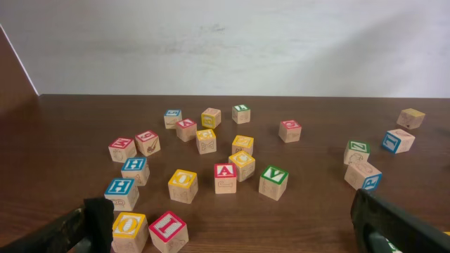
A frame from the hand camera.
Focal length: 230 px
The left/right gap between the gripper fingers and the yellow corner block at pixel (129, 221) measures 10 centimeters to the left.
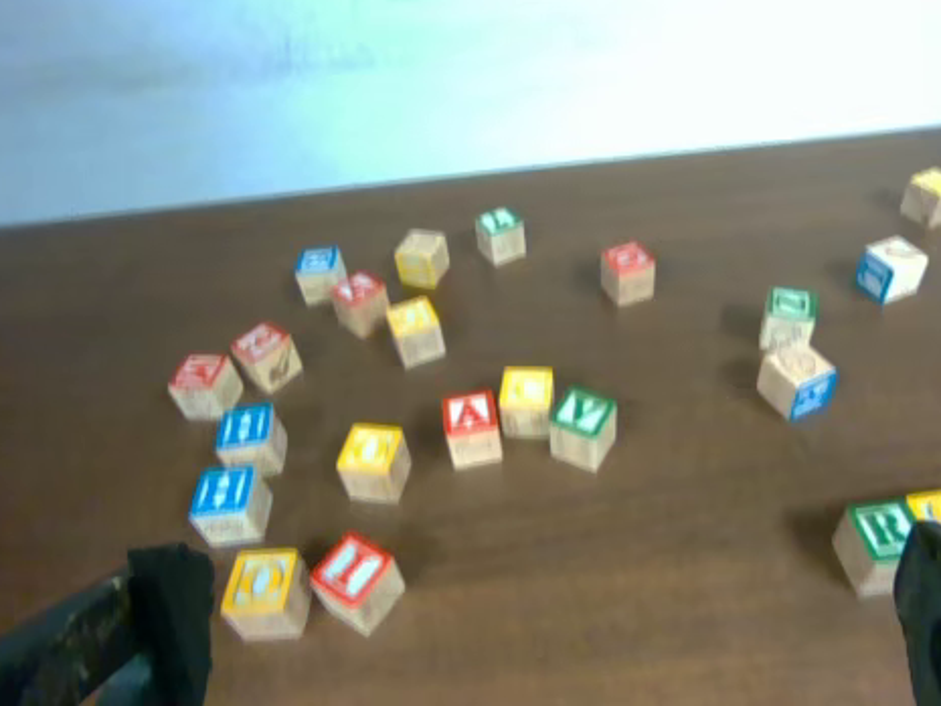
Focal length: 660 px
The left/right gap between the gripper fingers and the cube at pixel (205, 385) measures 21 centimeters to the left.
